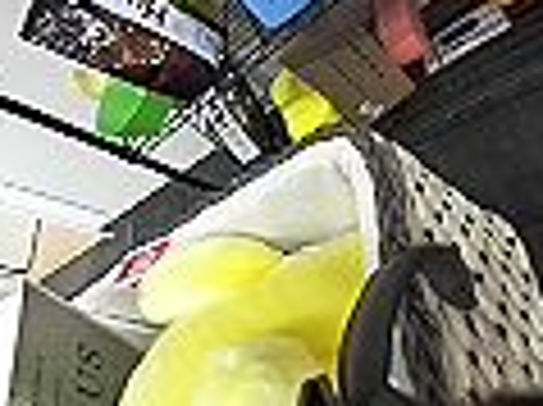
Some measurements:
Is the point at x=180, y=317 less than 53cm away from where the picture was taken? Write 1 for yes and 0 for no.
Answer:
1
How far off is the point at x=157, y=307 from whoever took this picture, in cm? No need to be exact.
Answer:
37cm.
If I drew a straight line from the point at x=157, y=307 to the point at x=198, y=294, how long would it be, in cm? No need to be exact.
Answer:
4cm.
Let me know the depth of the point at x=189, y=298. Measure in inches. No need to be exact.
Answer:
14in.
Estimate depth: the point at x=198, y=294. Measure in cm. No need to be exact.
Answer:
36cm.
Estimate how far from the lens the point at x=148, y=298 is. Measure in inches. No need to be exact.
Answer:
14in.
